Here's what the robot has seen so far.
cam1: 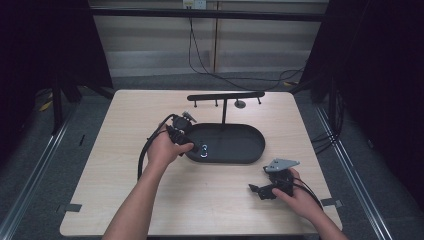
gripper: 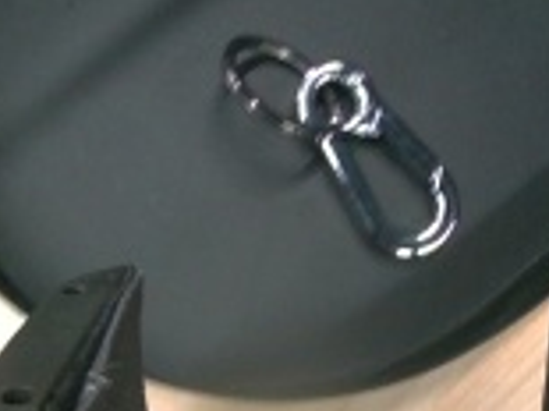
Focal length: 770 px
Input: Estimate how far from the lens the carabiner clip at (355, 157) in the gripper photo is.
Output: The depth is 18.0 centimeters.
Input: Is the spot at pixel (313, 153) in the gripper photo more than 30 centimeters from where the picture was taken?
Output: no
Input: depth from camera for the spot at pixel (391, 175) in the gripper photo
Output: The camera is 18.0 centimeters from the spot at pixel (391, 175) in the gripper photo.
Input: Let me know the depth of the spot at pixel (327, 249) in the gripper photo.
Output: Its depth is about 17.5 centimeters.
